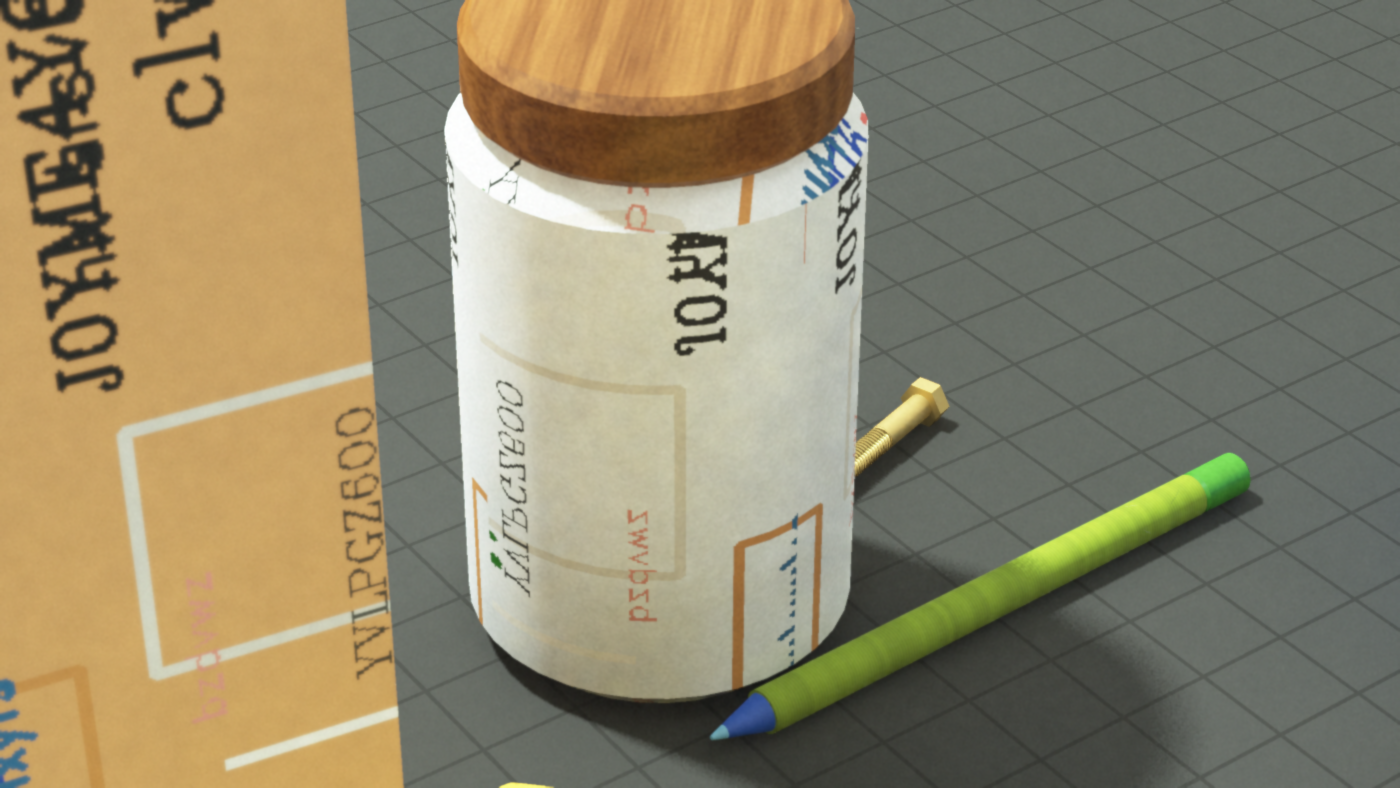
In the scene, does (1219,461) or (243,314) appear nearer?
(243,314)

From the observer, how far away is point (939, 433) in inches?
21.23

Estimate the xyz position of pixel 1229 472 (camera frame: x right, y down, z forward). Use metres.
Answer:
(0.096, 0.014, 0.517)

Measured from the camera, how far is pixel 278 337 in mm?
303

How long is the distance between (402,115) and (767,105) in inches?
9.51

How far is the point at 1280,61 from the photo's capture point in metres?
0.664

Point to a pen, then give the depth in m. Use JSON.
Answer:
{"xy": [985, 599], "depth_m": 0.487}

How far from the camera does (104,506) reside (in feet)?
0.997

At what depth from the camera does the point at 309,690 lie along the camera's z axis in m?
0.330

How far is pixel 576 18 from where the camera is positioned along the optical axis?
1.409ft

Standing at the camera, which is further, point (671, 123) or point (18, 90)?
point (671, 123)

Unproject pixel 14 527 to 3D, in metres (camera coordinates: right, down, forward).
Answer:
(-0.072, 0.014, 0.300)

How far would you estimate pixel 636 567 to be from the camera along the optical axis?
451 mm

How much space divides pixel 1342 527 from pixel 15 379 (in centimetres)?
29.2

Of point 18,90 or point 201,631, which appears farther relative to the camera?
point 201,631

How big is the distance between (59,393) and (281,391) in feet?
0.080

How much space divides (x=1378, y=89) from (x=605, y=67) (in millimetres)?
291

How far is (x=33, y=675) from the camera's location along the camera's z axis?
0.311 metres
